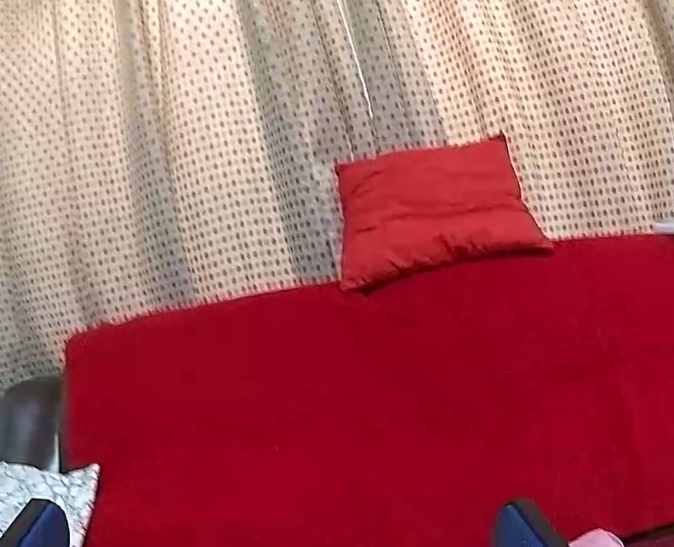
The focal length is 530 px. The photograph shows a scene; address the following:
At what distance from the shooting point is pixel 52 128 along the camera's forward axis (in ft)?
3.939

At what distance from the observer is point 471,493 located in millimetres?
759

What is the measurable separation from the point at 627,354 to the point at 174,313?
0.895 meters

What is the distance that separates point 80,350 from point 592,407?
41.19 inches

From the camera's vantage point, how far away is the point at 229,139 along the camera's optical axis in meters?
1.198

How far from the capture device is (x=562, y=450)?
764mm

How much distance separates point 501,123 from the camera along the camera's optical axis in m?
1.187

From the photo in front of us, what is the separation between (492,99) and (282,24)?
0.533 m

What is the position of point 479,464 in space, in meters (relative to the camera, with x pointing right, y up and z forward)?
(0.239, -0.301, 0.786)

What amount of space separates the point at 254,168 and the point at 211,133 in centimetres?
13.8

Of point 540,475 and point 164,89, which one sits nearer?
point 540,475

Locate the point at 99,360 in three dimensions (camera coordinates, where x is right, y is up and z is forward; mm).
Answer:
(-508, -178, 1027)

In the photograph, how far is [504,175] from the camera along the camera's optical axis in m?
1.127

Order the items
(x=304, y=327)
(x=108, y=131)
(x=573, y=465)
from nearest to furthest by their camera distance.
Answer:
(x=573, y=465) < (x=304, y=327) < (x=108, y=131)

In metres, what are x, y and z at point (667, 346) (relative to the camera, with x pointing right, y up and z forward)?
(0.614, -0.108, 0.815)

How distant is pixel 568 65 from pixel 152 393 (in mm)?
1201

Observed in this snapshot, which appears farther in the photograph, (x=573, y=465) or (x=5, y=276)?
(x=5, y=276)

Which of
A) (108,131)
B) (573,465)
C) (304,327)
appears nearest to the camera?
(573,465)

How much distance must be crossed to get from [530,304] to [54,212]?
114.7 cm

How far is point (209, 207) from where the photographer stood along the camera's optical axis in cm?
120.6

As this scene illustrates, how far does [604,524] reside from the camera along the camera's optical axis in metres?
0.674

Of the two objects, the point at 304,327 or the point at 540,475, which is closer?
the point at 540,475

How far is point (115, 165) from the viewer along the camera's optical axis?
121.2 centimetres
